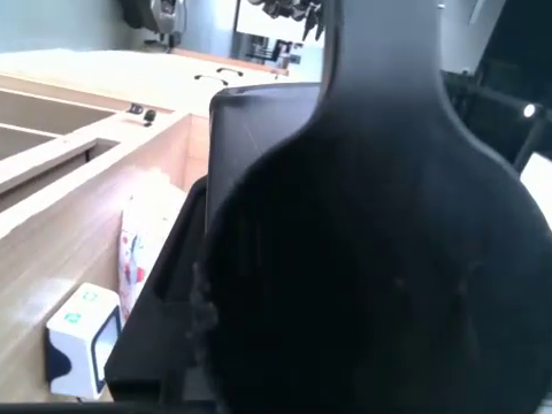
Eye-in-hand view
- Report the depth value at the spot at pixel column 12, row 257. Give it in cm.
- 33.9 cm
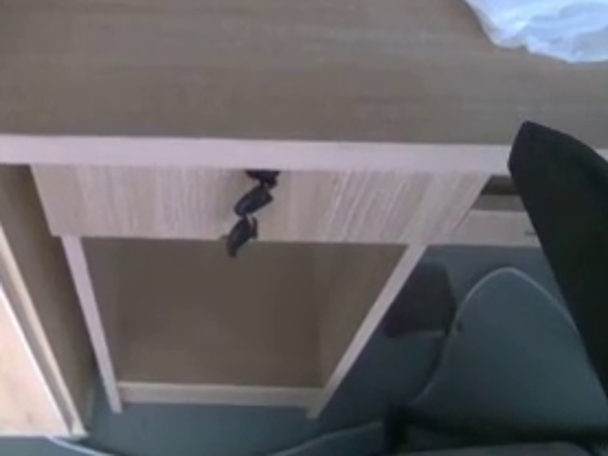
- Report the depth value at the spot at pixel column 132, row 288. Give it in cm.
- 99.7 cm
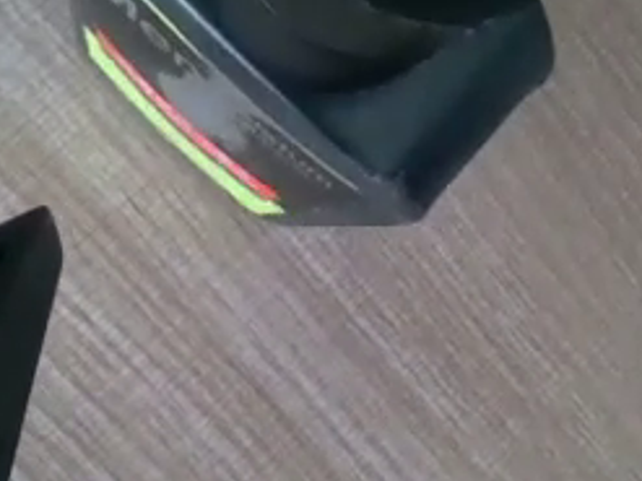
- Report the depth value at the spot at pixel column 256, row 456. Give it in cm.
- 20.3 cm
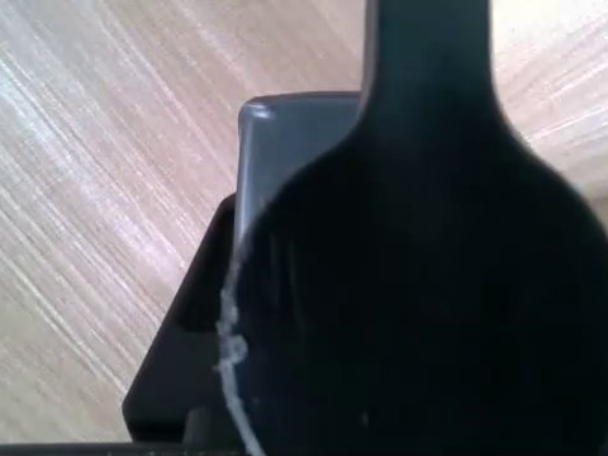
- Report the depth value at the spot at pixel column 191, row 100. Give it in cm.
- 28.1 cm
